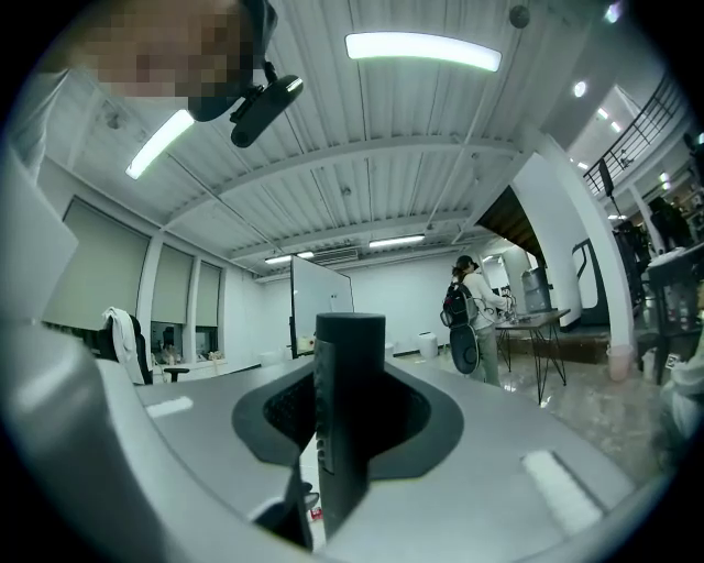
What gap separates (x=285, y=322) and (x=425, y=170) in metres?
4.574

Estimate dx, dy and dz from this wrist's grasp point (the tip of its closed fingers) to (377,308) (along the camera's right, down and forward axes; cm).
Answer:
(67.3, 78.2, 412.9)

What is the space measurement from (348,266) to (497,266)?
4.634 metres

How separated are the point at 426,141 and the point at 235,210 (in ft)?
9.418

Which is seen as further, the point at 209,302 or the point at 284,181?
the point at 209,302

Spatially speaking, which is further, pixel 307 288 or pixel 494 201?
pixel 494 201

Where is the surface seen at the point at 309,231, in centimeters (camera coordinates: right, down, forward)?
(-86.1, -90.9, 325.8)

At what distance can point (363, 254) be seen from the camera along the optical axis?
4526mm

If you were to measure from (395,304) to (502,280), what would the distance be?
350.7cm

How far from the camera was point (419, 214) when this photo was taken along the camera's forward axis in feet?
10.108

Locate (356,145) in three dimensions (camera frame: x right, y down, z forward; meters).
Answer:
(0.053, -1.428, 1.548)

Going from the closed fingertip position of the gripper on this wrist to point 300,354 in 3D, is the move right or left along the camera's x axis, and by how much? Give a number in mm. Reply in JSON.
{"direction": "left", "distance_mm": 403}

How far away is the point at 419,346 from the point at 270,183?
4.291 metres

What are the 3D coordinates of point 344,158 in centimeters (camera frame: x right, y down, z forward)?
(-7.9, -127.6, 159.1)

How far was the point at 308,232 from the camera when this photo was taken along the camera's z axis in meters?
3.298

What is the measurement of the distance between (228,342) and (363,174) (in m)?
4.335

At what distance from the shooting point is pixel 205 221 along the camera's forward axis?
2.297m

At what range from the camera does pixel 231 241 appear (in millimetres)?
3058

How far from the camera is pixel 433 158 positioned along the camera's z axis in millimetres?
1832

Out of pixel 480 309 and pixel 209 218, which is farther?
pixel 209 218

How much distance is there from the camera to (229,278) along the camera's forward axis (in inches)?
140.54

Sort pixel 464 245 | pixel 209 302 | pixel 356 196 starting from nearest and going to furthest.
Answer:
pixel 356 196, pixel 209 302, pixel 464 245

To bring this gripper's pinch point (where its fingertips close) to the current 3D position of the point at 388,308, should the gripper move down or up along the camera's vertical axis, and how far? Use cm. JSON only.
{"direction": "down", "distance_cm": 78.0}

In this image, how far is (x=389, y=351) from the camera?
3371 millimetres

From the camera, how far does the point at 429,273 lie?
4269 mm

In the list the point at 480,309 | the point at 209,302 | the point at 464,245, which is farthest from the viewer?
the point at 464,245

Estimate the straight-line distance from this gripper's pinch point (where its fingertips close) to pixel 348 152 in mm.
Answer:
1985
